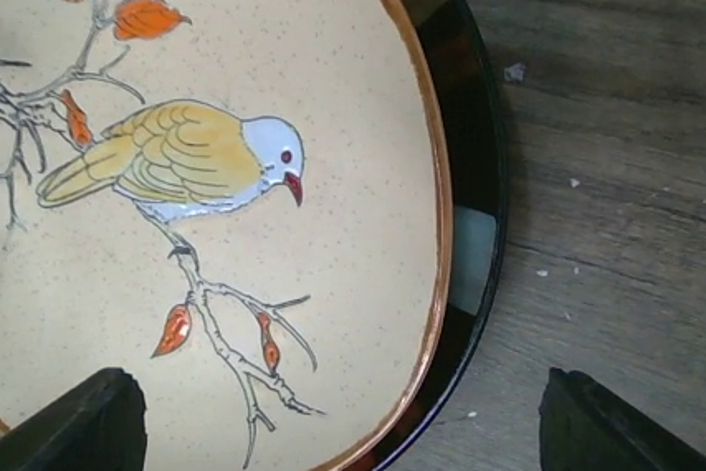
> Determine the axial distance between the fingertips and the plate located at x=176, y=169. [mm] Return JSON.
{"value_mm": 115}
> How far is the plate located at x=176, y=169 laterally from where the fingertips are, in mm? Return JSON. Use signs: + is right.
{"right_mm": -53}
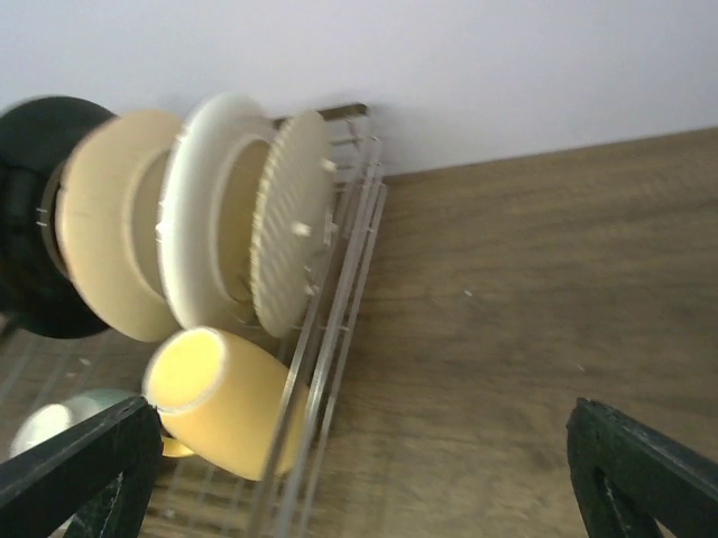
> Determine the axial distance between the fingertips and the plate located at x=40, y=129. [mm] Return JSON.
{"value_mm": 291}
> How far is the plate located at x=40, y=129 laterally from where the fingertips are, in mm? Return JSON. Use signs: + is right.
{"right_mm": -262}
